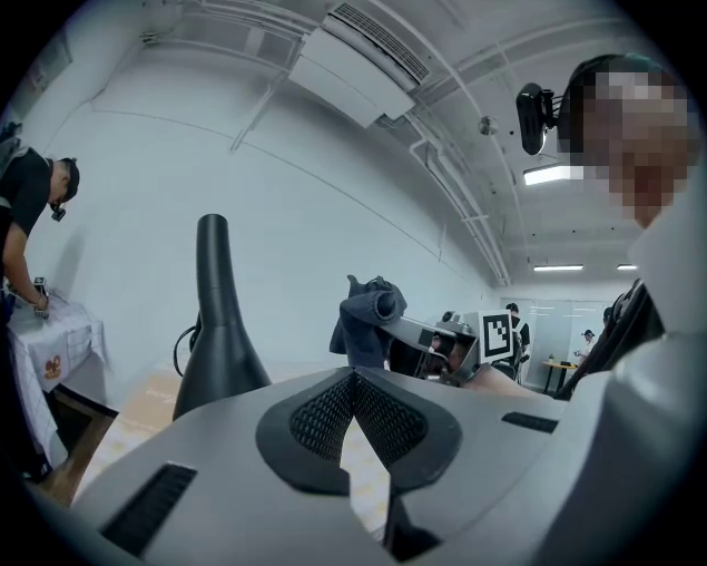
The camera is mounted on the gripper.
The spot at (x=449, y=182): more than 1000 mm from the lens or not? Yes
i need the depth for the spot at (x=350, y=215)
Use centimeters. The spot at (x=350, y=215) sits about 141 cm away.
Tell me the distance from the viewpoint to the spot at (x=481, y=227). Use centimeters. 223 cm from the camera.
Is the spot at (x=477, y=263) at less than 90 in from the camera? No
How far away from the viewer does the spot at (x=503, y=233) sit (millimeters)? About 3084 mm from the camera.
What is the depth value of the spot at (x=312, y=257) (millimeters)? The spot at (x=312, y=257) sits about 1213 mm away.
